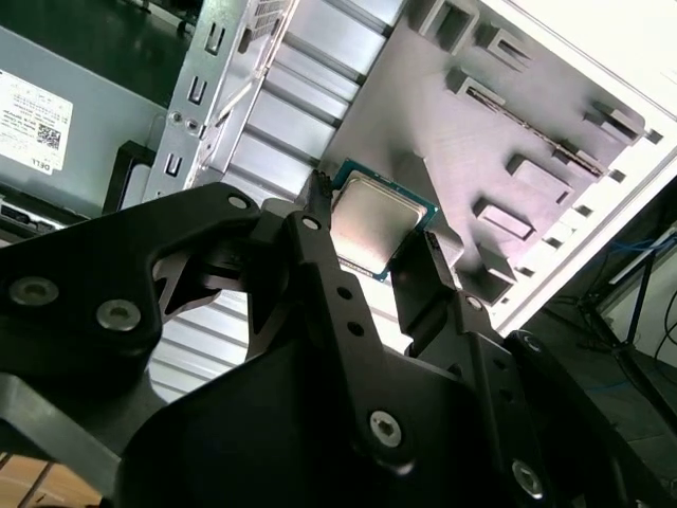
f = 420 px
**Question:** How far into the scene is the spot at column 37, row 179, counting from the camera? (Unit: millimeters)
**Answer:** It's roughly 213 mm from the lens.

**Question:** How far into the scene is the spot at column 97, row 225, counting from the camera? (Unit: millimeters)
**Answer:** It's roughly 80 mm from the lens.

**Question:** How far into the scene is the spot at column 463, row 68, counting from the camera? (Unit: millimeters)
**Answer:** It's roughly 320 mm from the lens.

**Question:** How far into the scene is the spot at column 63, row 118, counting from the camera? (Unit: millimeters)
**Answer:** It's roughly 196 mm from the lens.

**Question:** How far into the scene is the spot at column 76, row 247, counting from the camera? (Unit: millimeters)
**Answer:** It's roughly 74 mm from the lens.

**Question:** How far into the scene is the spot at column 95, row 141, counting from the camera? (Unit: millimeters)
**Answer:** It's roughly 201 mm from the lens.

